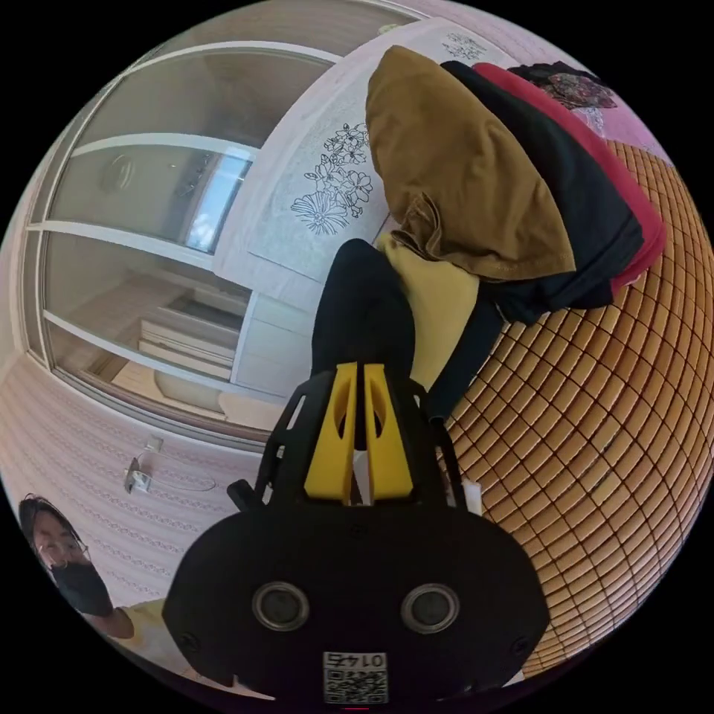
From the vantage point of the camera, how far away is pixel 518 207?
134 mm

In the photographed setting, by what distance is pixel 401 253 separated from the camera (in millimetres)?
241

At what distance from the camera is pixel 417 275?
0.232m

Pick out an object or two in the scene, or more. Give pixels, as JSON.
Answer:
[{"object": "pants", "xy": [364, 304]}, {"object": "person", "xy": [67, 566]}, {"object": "woven bamboo mat", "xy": [595, 417]}]

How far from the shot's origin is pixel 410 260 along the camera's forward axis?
23.4 centimetres
